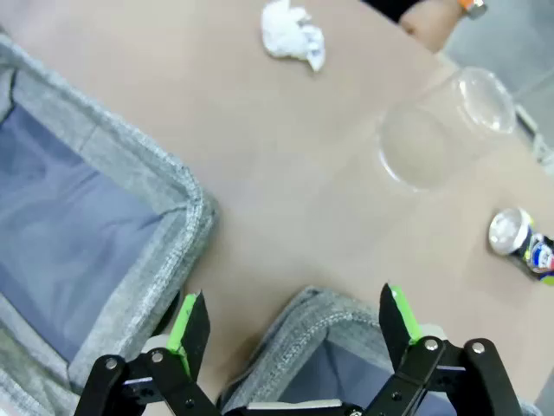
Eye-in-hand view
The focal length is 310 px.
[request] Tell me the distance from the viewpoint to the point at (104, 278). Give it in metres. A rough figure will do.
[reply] The point at (104, 278) sits about 0.22 m away.
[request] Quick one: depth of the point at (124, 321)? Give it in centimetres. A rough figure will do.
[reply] Maybe 22 cm.
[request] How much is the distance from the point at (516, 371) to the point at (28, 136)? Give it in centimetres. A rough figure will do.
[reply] Around 58 cm, point to point.
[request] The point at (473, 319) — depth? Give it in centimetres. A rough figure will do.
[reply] I'd say 26 cm.
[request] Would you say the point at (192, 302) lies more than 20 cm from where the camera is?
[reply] no
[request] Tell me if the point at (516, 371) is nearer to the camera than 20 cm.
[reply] no
